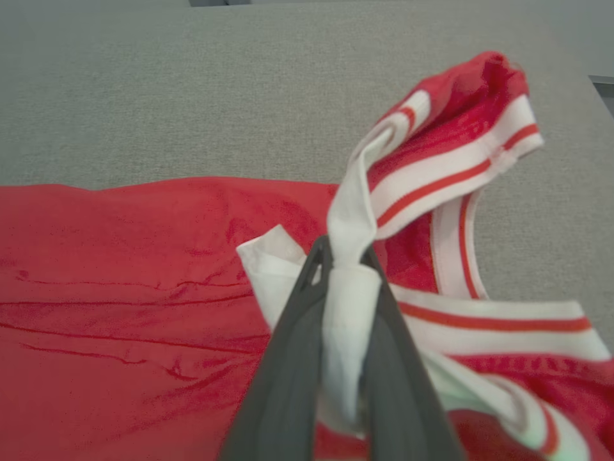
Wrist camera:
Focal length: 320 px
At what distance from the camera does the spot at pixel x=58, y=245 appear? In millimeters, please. 193 millimeters
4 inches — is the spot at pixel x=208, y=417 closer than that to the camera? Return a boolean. false
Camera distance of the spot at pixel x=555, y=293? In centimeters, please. 17.9 centimeters
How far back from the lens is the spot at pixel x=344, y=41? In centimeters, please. 28.5 centimeters
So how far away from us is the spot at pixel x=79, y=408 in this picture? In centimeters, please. 16.2 centimeters
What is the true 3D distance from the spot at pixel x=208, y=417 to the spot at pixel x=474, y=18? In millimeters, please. 412 millimeters
